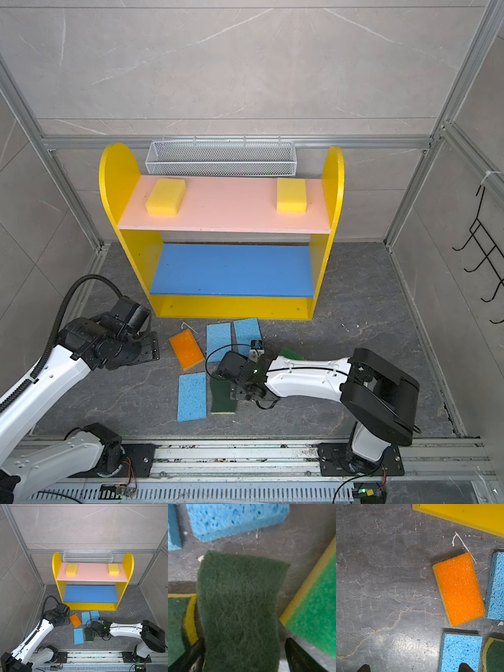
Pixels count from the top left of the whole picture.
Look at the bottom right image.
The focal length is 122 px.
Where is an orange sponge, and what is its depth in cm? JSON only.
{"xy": [458, 589], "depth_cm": 22.3}
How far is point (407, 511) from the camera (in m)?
0.227
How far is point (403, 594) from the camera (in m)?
0.240
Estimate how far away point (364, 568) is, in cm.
23.3
